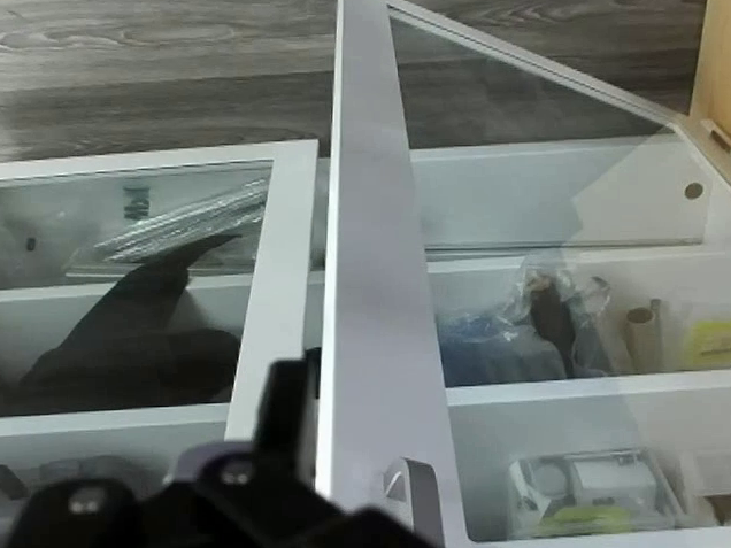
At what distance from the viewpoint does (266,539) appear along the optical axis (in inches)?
3.88

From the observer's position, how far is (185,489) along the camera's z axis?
117 mm

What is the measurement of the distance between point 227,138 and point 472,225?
17.64 inches

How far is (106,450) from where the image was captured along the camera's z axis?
863 millimetres

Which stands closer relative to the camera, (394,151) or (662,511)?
(394,151)

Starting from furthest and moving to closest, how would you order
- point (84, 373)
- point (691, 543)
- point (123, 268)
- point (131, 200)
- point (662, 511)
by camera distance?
point (131, 200)
point (123, 268)
point (84, 373)
point (662, 511)
point (691, 543)

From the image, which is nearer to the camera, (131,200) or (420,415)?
(420,415)

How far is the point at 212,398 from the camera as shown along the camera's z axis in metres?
0.93

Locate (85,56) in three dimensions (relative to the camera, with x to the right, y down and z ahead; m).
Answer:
(-0.450, -0.349, 1.383)

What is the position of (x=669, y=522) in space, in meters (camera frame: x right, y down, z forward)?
(0.301, 0.246, 0.819)

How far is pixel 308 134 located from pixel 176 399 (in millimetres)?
648

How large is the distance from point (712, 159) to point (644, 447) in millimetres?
569

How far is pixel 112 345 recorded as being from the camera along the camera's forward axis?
1.03 m

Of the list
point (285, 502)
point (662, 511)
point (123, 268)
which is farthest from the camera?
point (123, 268)

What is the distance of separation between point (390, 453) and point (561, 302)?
74.6 cm

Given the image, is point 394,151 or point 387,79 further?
point 387,79

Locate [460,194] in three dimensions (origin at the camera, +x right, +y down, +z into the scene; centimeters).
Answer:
(15.3, -12.7, 136.3)

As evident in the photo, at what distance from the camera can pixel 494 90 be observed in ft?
4.62

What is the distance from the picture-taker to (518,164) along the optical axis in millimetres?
1375

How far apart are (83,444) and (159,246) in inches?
17.32

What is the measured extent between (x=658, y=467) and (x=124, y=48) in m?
1.03

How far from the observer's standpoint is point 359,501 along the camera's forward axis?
35.1 cm

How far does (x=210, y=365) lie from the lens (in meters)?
1.00
